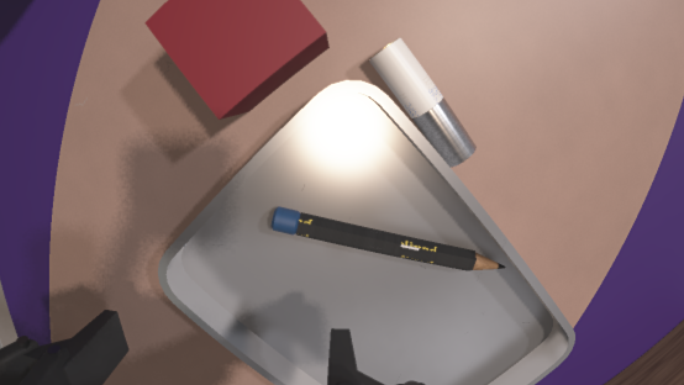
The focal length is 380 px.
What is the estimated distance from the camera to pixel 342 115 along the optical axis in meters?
0.139

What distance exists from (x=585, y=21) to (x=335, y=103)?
118 millimetres

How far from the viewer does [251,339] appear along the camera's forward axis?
0.521 ft

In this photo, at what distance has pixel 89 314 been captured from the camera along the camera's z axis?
0.546 ft

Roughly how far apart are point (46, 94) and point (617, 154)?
10.72 inches

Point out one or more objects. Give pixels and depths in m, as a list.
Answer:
- cube [237,36]: 0.097 m
- tray [366,293]: 0.159 m
- pencil [378,241]: 0.143 m
- block [674,376]: 0.152 m
- battery [424,103]: 0.127 m

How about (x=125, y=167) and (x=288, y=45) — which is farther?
(x=125, y=167)

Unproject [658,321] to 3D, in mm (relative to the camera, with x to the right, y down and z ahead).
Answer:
(206, 85, 176)

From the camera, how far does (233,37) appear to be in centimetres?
9.7

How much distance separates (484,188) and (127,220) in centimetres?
15.7

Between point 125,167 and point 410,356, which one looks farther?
point 410,356

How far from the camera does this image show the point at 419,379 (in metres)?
0.173

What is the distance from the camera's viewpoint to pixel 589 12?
0.130 metres

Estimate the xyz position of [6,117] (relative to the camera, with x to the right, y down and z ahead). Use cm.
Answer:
(-17.2, -3.8, 13.8)

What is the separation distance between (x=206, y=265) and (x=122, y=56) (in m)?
0.097

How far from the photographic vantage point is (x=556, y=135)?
0.145 metres

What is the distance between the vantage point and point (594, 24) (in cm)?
13.1
